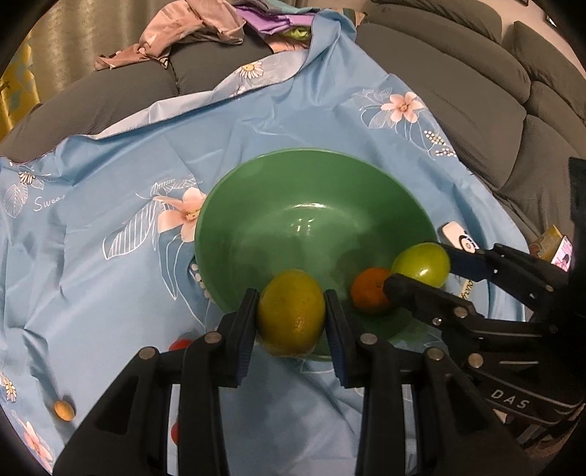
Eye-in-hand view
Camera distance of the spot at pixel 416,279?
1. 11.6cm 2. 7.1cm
1
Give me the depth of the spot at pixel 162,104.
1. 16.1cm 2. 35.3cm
2
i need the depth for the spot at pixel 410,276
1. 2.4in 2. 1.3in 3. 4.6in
3
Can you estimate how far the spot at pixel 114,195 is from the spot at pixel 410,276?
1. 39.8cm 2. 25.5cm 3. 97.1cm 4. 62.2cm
1
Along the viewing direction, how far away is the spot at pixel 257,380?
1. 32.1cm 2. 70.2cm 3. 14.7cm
3
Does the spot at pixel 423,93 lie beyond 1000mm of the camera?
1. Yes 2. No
2
